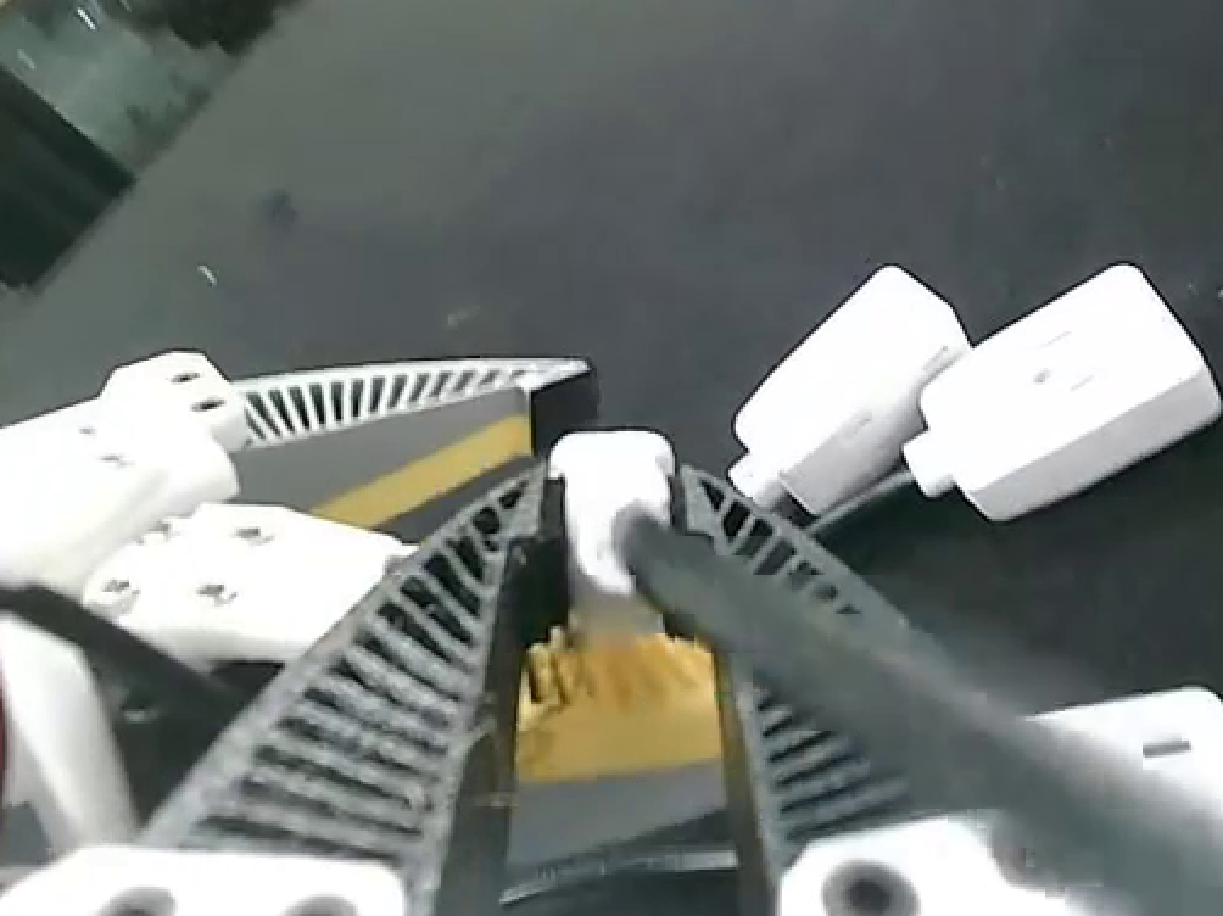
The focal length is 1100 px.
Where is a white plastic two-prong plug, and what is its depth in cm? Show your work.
Pixel: (610, 478)
Endpoints: (612, 432), (612, 634)
Apparent span = 634 - 432 = 202 px
True span ≈ 2.3 cm
Depth = focal length · true span / apparent span = 1100 · 2.3 / 202 = 12.5 cm
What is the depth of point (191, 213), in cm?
53.9
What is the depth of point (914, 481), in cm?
22.7
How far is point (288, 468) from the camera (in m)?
0.17
